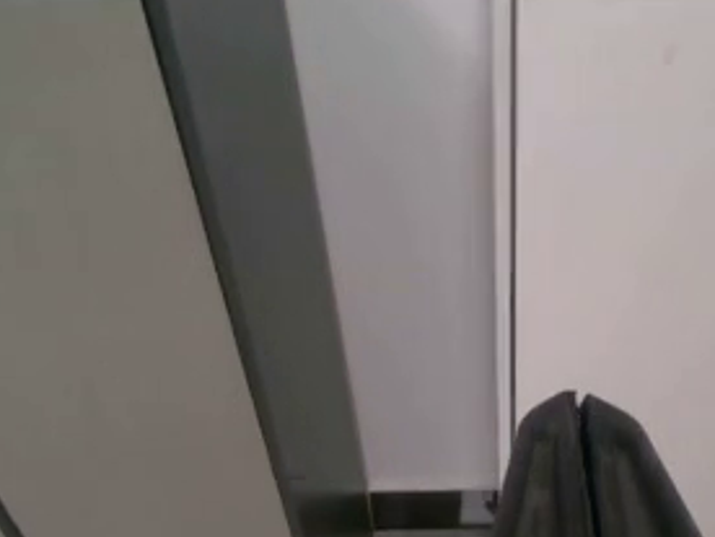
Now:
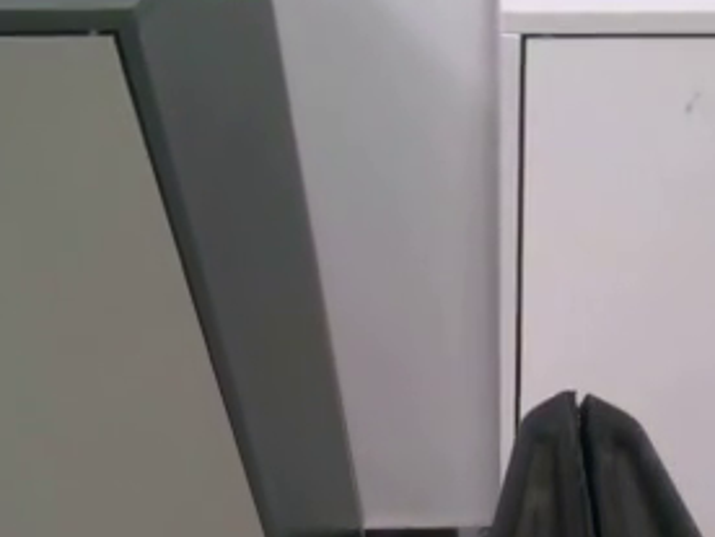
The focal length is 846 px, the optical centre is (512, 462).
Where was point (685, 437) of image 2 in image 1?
[669, 380]
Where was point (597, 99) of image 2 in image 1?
[581, 53]
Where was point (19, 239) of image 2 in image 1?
[50, 189]
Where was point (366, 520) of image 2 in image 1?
[371, 483]
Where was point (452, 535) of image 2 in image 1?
[455, 499]
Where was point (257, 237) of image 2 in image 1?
[268, 196]
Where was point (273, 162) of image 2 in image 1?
[281, 127]
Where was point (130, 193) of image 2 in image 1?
[153, 144]
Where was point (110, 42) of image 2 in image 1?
out of view
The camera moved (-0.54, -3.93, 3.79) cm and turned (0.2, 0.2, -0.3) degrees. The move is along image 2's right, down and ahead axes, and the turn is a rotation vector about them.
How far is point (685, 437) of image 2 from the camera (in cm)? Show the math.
Same point in image 1: (669, 380)
Lens distortion: small
Corrected for the turn = (669, 380) rotated by (-0.2, -0.2, 0.3) degrees = (666, 384)
Disparity in y = 384 − 437 = -53 px
Pixels from centre = 384 − 462 = -78 px
Depth = (focal length × move down − pixels from centre × move ahead) / disparity = (846 × (-3.93) − (-78) × 3.79) / (-53) = (-3324.78 − (-295.62)) / (-53) = -3029.16 / (-53) = 57.2 cm
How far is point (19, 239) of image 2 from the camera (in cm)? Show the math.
Same point in image 1: (50, 189)
Lens distortion: small
Corrected for the turn = (50, 189) rotated by (-0.2, -0.2, 0.3) degrees = (48, 189)
Disparity in y = 189 − 239 = -50 px
Pixels from centre = 189 − 462 = -273 px
Depth = (focal length × move down − pixels from centre × move ahead) / disparity = (846 × (-3.93) − (-273) × 3.79) / (-50) = (-3324.78 − (-1034.67)) / (-50) = -2290.11 / (-50) = 45.8 cm
